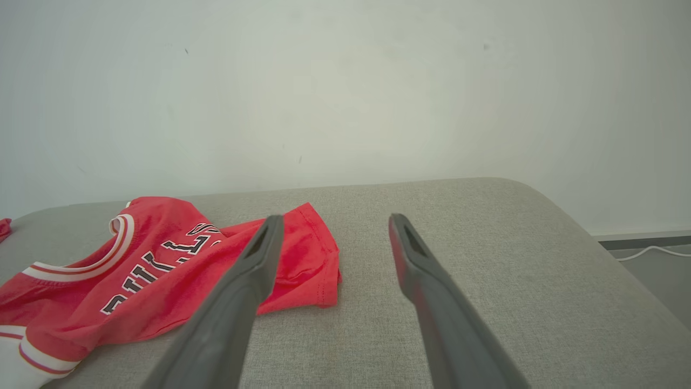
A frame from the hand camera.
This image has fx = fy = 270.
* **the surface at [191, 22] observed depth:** 18.0 in
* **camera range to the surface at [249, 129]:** 21.8 in
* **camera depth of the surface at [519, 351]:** 8.1 in
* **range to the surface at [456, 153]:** 22.2 in
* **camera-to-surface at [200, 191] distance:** 24.9 in
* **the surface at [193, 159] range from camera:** 23.3 in
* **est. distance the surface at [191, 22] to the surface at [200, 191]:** 13.7 in
